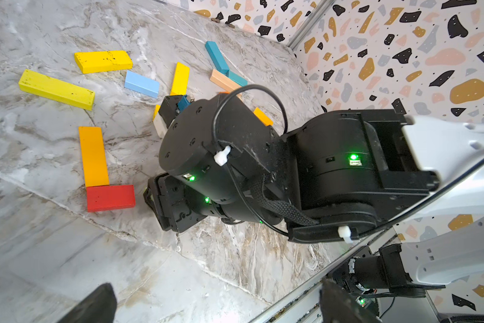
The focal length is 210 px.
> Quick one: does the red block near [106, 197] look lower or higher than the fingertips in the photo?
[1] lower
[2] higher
[2]
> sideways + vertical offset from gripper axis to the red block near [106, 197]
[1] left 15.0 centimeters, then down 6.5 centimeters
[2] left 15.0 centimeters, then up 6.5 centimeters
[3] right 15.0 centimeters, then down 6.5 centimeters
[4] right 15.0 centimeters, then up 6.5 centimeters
[1]
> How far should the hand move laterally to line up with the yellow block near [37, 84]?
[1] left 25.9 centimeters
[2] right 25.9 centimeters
[1]
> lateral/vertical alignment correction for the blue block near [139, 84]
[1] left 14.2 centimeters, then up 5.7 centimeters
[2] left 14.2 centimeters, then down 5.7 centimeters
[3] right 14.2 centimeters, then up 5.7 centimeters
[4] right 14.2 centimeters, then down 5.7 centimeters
[1]
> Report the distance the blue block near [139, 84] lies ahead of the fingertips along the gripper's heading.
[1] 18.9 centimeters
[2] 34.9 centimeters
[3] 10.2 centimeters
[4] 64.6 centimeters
[2]
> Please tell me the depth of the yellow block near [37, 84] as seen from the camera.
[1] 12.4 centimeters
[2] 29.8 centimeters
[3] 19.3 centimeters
[2]
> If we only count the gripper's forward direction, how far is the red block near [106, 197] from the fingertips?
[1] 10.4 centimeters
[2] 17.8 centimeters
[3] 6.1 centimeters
[2]
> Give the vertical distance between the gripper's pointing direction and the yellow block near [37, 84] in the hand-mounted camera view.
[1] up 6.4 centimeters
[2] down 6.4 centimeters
[1]
